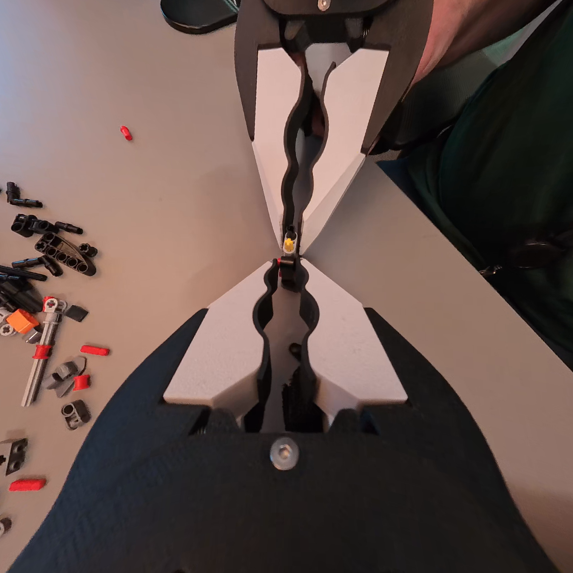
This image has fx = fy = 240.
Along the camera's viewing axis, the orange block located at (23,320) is 0.148 m out.
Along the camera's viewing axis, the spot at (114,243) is 0.172 m out.
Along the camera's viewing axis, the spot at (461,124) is 0.245 m out.
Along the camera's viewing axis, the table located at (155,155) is 0.194 m out.
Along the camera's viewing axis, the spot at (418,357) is 0.074 m out.
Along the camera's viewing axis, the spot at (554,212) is 0.173 m out.
